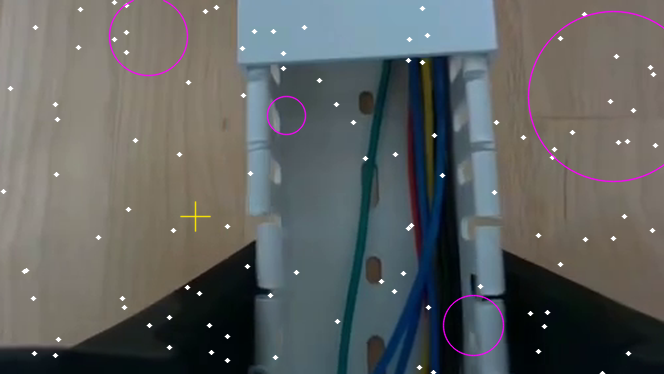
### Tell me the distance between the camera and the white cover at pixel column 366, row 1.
Roughly 8.5 cm.

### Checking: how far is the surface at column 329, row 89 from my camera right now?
Roughly 12.8 cm.

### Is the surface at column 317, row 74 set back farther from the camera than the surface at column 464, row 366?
Yes.

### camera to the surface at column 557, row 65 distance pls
Roughly 12.7 cm.

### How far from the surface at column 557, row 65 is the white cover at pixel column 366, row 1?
Roughly 7.5 cm.

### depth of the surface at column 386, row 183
Roughly 12.1 cm.

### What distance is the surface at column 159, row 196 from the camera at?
Roughly 13.0 cm.

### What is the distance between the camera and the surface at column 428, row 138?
Roughly 11.2 cm.

